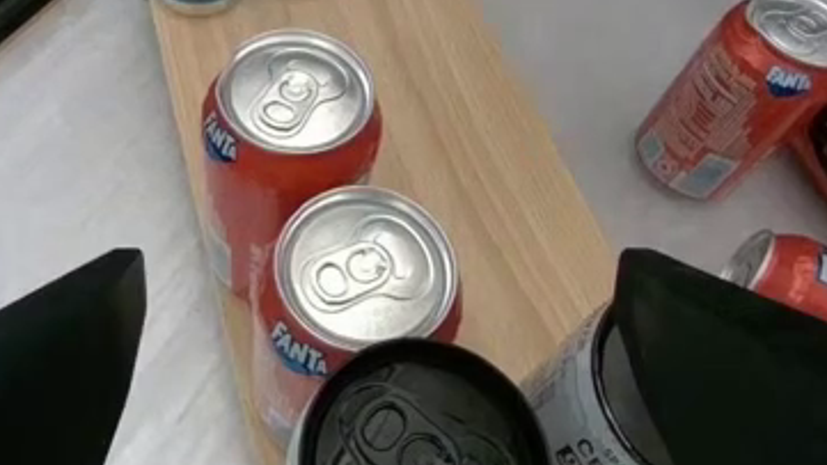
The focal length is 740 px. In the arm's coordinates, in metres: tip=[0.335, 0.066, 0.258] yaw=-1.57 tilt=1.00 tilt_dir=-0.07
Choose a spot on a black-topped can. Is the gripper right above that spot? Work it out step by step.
Black-topped can: pixel (415, 461)
Spot straight below the gripper: (325, 413)
Gap right in the image ≈ 0.019 m
Gap up in the image ≈ -0.010 m
Image right, in the arm's axes = (cos(yaw), sin(yaw)) = (cos(-1.57), sin(-1.57)) = (0.001, -1.000)
Image up, in the arm's axes = (-sin(yaw), cos(yaw)) = (1.000, 0.001)
Move = gap right × image right + gap up × image up = 0.019 × (0.001, -1.000) + (-0.010) × (1.000, 0.001) = (-0.010, -0.019) m
New position = tip + move = (0.335, 0.066) + (-0.010, -0.019) = (0.325, 0.047) m
Distance to move = √((-0.010)² + (-0.019)²) = 0.021 m
Lined up (within 0.02 m)? 0.021 ≥ 0.02, so no
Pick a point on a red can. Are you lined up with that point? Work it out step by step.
Red can: pixel (766, 72)
Spot straight below the gripper: (325, 413)
Gap right in the image ≈ 0.228 m
Gap up in the image ≈ 0.194 m
Image right, in the arm's axes = (cos(yaw), sin(yaw)) = (cos(-1.57), sin(-1.57)) = (0.001, -1.000)
Image up, in the arm's axes = (-sin(yaw), cos(yaw)) = (1.000, 0.001)
Move = gap right × image right + gap up × image up = 0.228 × (0.001, -1.000) + 0.194 × (1.000, 0.001) = (0.194, -0.228) m
New position = tip + move = (0.335, 0.066) + (0.194, -0.228) = (0.529, -0.162) m
Distance to move = √(0.194² + (-0.228)²) = 0.299 m
Lined up (within 0.02 m)? 0.299 ≥ 0.02, so no
